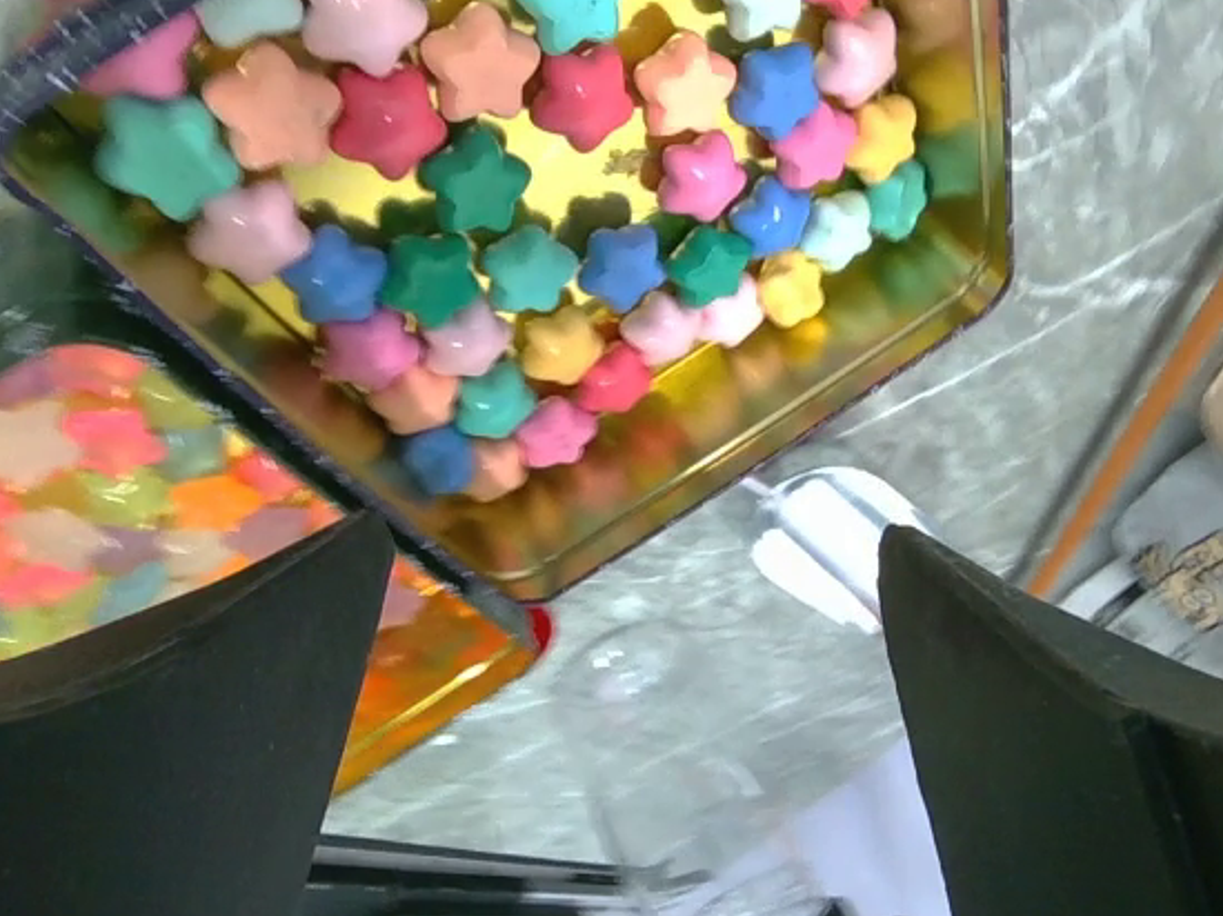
Determine the physical width of the candies @ column 474, row 181. (Unit: mm) Number only.
22
closest to cam between the candies @ column 474, row 181 and the golden tin @ column 961, row 163?
candies
